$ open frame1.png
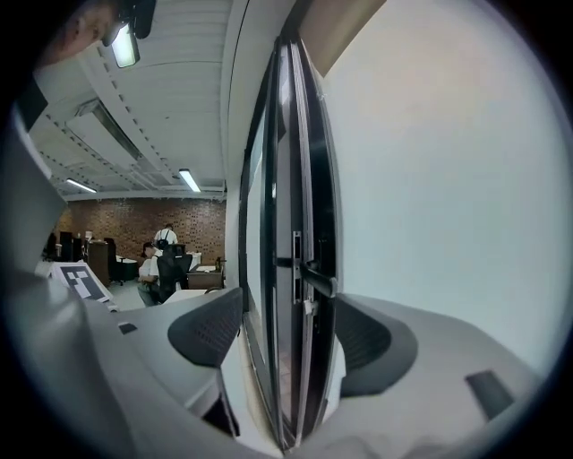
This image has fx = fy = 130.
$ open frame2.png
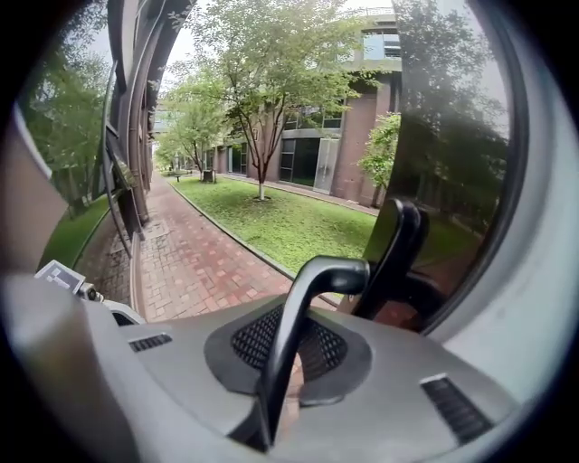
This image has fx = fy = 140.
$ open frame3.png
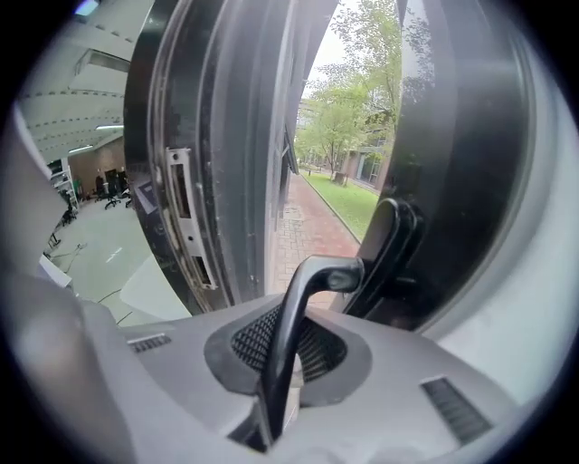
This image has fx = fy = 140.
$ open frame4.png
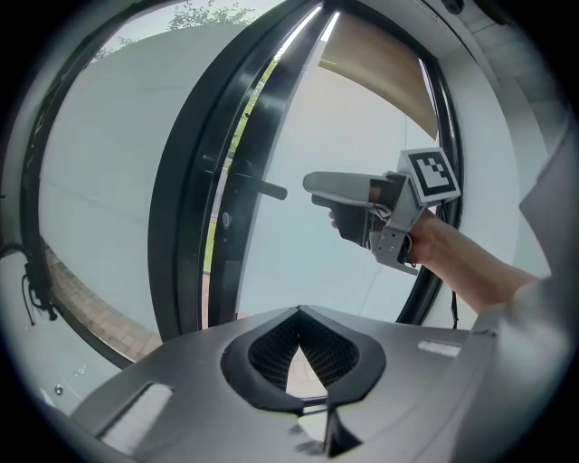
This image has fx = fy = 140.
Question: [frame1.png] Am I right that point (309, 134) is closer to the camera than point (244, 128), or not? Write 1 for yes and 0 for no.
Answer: 1

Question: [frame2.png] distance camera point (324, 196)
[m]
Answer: about 5.83 meters

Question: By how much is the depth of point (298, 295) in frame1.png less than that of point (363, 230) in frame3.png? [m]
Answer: 2.50 meters

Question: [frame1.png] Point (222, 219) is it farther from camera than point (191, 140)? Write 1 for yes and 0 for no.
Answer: 1

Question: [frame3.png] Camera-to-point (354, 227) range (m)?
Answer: about 2.87 meters

